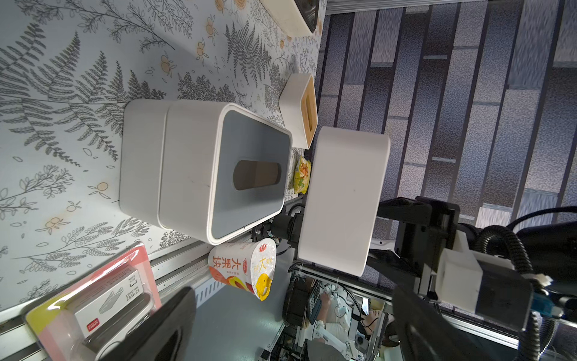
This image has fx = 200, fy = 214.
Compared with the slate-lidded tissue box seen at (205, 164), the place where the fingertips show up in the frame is lower.
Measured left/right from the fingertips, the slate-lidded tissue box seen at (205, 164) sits 7 centimeters to the left.
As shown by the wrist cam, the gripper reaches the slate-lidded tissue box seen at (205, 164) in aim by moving up.
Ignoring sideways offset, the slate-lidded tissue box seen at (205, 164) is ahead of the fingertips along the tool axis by 9 centimeters.
